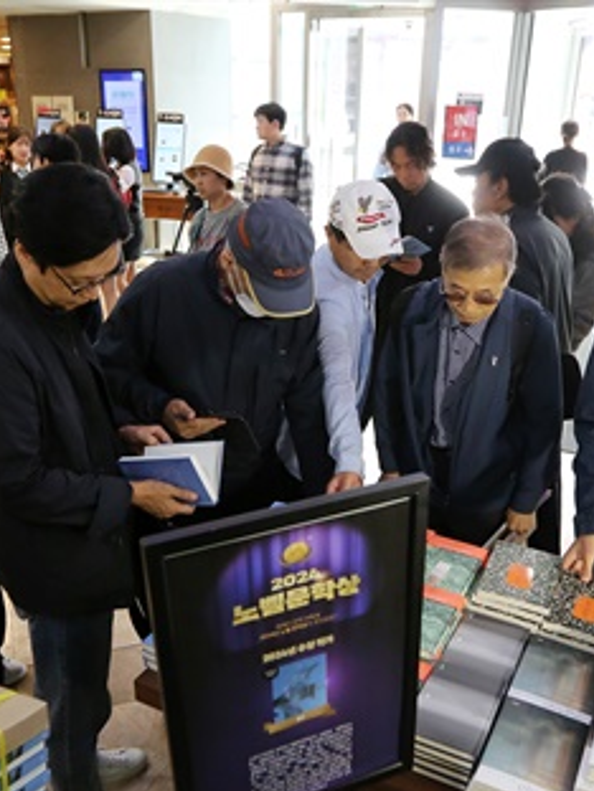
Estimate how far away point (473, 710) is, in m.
1.480
